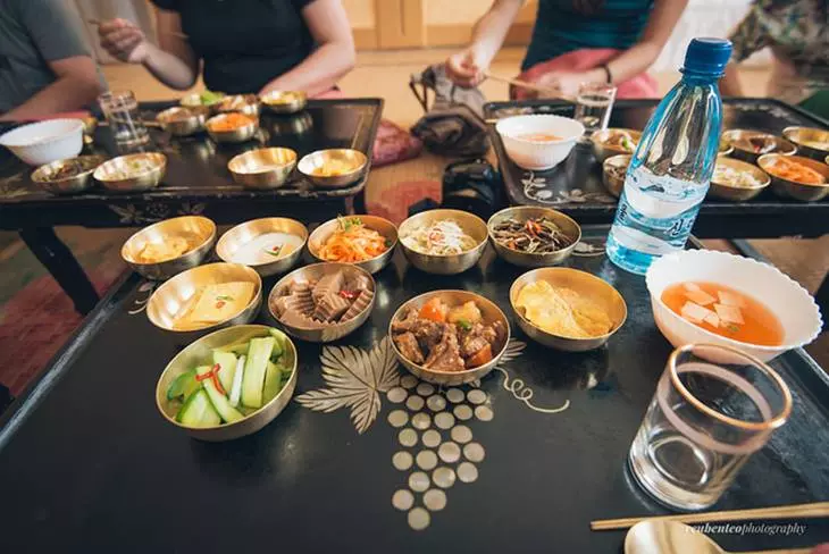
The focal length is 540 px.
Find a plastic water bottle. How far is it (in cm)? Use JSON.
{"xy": [671, 164], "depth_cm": 44.8}
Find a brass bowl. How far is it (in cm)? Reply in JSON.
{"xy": [203, 354], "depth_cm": 38.4}
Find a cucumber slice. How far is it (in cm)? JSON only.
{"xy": [256, 370], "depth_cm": 36.1}
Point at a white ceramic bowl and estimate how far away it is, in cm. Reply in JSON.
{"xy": [743, 282], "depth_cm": 41.1}
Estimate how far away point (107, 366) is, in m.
0.402
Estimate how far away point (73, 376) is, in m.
0.395
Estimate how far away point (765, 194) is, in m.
0.573
